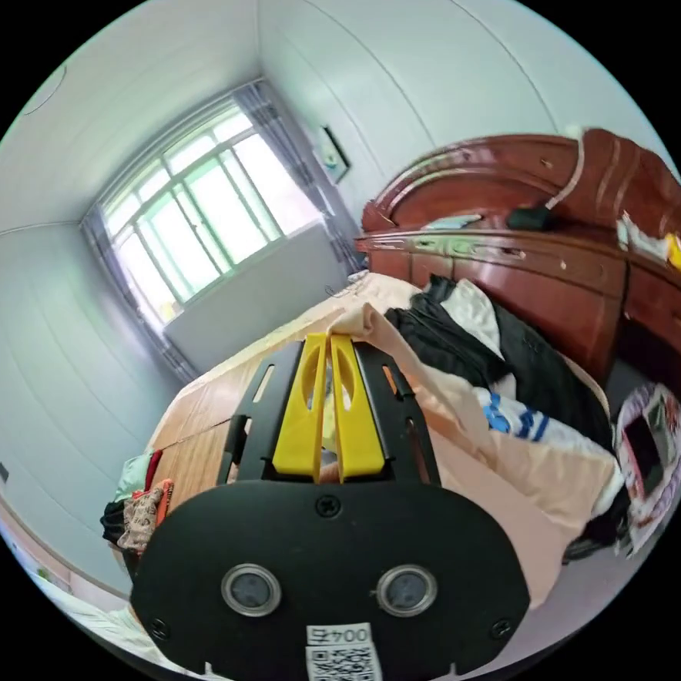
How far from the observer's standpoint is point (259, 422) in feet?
0.227

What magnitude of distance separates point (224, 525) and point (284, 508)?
0.016 metres

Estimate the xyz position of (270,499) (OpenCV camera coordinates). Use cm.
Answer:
(-1.8, 4.0, 4.4)

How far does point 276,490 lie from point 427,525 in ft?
0.130

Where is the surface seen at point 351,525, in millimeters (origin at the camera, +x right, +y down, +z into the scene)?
(3, 44, 40)

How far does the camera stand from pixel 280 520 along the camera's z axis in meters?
0.040

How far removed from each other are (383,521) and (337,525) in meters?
0.011

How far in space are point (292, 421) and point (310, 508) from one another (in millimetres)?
32

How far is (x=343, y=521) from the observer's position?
0.133 feet

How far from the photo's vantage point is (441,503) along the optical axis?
43 millimetres

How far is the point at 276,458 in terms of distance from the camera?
6.0 centimetres

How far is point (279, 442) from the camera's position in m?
0.064

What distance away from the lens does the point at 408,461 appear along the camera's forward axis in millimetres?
59

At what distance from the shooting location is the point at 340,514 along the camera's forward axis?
0.137ft

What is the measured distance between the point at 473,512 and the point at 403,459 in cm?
2.7

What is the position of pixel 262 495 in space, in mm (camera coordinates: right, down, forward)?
(-20, 40, 44)

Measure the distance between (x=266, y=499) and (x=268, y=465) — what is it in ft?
0.050

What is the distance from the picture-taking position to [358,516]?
4.2 centimetres
